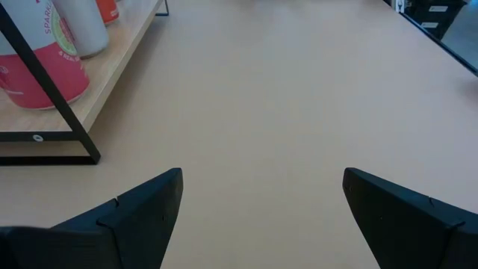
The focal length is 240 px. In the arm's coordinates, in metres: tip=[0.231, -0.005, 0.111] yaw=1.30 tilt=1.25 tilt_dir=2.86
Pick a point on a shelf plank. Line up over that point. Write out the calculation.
Shelf plank: at (20, 119)
Where the gripper would land: below the picture
Offset right in the picture: about -0.238 m
Offset up in the picture: about 0.132 m
Picture right, in the arm's axes = (cos(yaw), sin(yaw)) = (cos(1.30), sin(1.30)) = (0.267, 0.964)
Picture up, in the arm's axes = (-sin(yaw), cos(yaw)) = (-0.964, 0.267)
Move = offset right * picture right + offset up * picture up = -0.238 * (0.267, 0.964) + 0.132 * (-0.964, 0.267) = (-0.191, -0.194) m
Target = tip + move = (0.231, -0.005) + (-0.191, -0.194) = (0.040, -0.199) m
Distance to move = sqrt((-0.191)^2 + (-0.194)^2) = 0.272 m
Lined up before moving (within 0.02 m)? 0.272 >= 0.02, so no
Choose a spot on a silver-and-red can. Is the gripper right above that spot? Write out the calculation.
Silver-and-red can: at (40, 25)
Where the gripper would land: below the picture
Offset right in the picture: about -0.187 m
Offset up in the picture: about 0.154 m
Picture right, in the arm's axes = (cos(yaw), sin(yaw)) = (cos(1.30), sin(1.30)) = (0.267, 0.964)
Picture up, in the arm's axes = (-sin(yaw), cos(yaw)) = (-0.964, 0.267)
Move = offset right * picture right + offset up * picture up = -0.187 * (0.267, 0.964) + 0.154 * (-0.964, 0.267) = (-0.198, -0.139) m
Target = tip + move = (0.231, -0.005) + (-0.198, -0.139) = (0.033, -0.144) m
Distance to move = sqrt((-0.198)^2 + (-0.139)^2) = 0.242 m
Lined up (within 0.02 m)? 0.242 >= 0.02, so no
